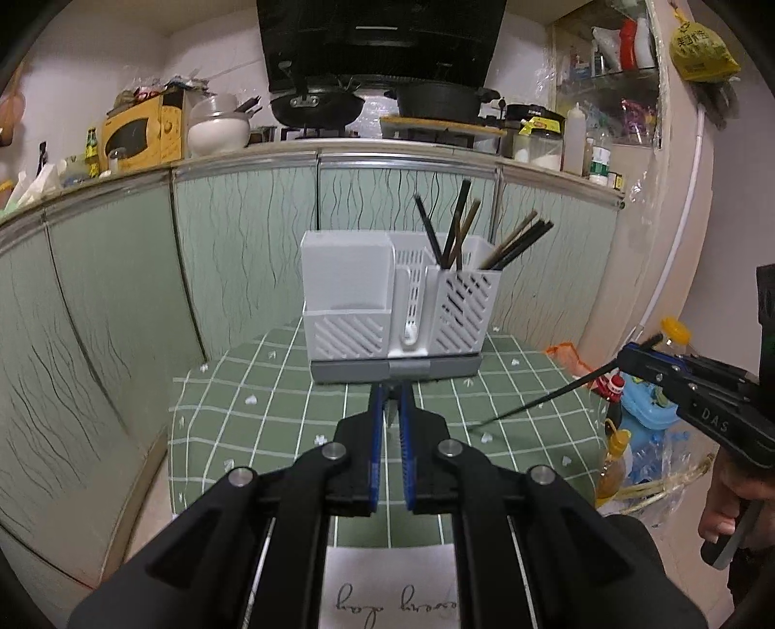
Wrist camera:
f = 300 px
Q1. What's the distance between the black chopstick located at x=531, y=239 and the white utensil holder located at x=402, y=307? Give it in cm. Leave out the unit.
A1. 17.4

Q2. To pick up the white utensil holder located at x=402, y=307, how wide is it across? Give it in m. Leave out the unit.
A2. 0.166

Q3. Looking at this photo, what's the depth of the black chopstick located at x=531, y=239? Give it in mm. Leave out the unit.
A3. 305

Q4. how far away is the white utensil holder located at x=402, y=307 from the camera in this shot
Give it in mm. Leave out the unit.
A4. 354

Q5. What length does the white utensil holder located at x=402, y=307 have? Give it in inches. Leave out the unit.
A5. 9.3

